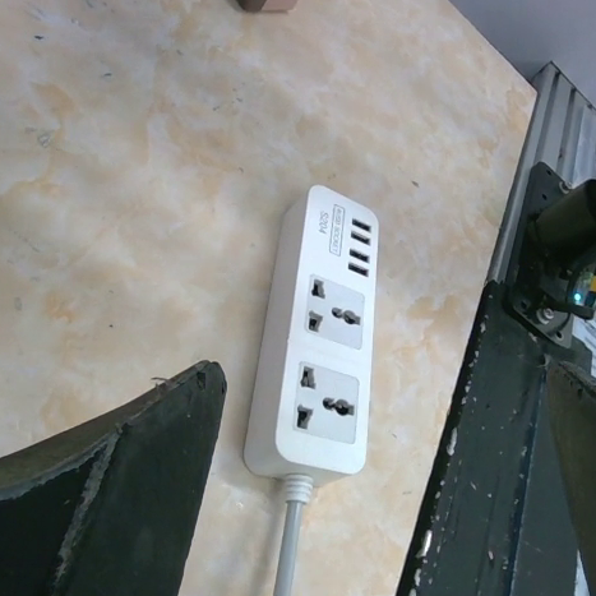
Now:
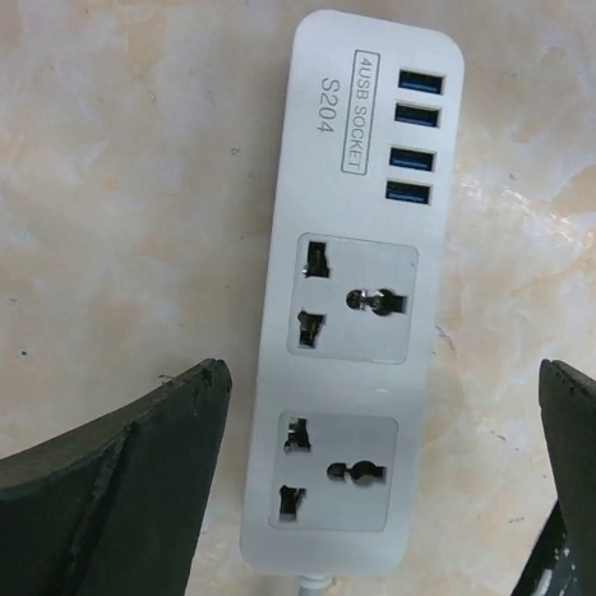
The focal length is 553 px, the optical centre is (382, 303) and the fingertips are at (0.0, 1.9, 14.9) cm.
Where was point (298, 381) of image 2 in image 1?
[308, 346]
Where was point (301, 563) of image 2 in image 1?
[309, 456]
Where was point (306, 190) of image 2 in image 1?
[313, 256]
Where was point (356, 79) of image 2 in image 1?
[335, 216]
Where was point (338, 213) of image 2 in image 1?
[328, 270]
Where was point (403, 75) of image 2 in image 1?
[354, 221]
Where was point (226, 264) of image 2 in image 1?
[241, 301]
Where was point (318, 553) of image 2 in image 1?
[318, 450]
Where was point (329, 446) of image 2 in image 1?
[324, 387]
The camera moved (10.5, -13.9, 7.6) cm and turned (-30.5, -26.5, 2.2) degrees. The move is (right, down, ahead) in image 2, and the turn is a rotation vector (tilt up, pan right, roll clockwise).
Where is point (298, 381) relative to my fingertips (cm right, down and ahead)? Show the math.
Match in image 1: (308, 346)
Lens distortion: small
Without the rotation = (308, 346) rotated by (30.5, 26.5, -2.2) degrees = (580, 18)
Disparity in y = 18 - 381 = -363 px
Pixels from centre = 18 - 303 = -285 px
Depth = (focal length * move down - pixels from centre * move ahead) / disparity = (553 * (-13.9) - (-285) * 7.6) / (-363) = (-7686.7 - (-2166)) / (-363) = -5520.7 / (-363) = 15.2 cm
Right of the camera = (x - centre x) * depth / focal length = (298 - 382) * 15.2 / 553 = -2.3 cm
Down from the camera = (y - centre y) * depth / focal length = (381 - 303) * 15.2 / 553 = 2.1 cm
Offset = (right, down, depth) - fingertips = (-2.3, 2.1, 15.2) - (0.0, 1.9, 14.9) = (-2.3, 0.2, 0.3) cm
Between the fingers? maybe
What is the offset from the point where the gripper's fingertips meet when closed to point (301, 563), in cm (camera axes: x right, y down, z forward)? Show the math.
Match in image 1: (309, 456)
Lens distortion: small
Without the rotation = (309, 456) rotated by (30.5, 26.5, -2.2) degrees = (579, 146)
Disparity in y = 146 - 563 = -417 px
Pixels from centre = 146 - 303 = -157 px
Depth = (focal length * move down - pixels from centre * move ahead) / disparity = (553 * (-13.9) - (-157) * 7.6) / (-417) = (-7686.7 - (-1193.2)) / (-417) = -6493.5 / (-417) = 15.6 cm
Right of the camera = (x - centre x) * depth / focal length = (301 - 382) * 15.6 / 553 = -2.3 cm
Down from the camera = (y - centre y) * depth / focal length = (563 - 303) * 15.6 / 553 = 7.3 cm
Offset = (right, down, depth) - fingertips = (-2.3, 7.3, 15.6) - (0.0, 1.9, 14.9) = (-2.3, 5.4, 0.7) cm
Between the fingers? no
